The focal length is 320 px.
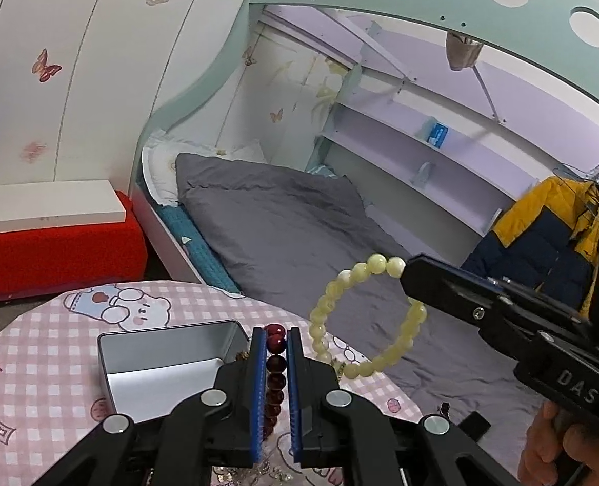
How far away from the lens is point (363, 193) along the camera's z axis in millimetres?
1912

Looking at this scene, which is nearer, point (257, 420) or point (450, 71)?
point (257, 420)

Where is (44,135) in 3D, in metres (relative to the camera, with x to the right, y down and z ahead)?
(-0.989, -0.445, 0.895)

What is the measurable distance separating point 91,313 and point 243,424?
32.2 centimetres

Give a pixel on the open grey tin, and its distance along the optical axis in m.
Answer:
(165, 362), 0.289 m

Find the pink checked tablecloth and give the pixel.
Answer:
(17, 404)

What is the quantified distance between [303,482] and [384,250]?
1209mm

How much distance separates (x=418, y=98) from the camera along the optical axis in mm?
1610

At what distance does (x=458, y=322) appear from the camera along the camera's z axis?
1062mm

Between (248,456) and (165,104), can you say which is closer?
(248,456)

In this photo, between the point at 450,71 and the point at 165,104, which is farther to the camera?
the point at 450,71

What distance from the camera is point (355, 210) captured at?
1753mm

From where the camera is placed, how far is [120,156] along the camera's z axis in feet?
3.963

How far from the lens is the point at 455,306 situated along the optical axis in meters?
0.121

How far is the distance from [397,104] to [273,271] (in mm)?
1343

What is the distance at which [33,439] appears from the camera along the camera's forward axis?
153 mm

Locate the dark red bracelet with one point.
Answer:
[277, 366]

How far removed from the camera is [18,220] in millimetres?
747

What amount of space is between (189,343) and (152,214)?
3.303ft

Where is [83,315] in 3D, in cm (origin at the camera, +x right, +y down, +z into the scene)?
(-24.3, 8.1, 29.2)

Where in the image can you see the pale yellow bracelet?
(364, 319)
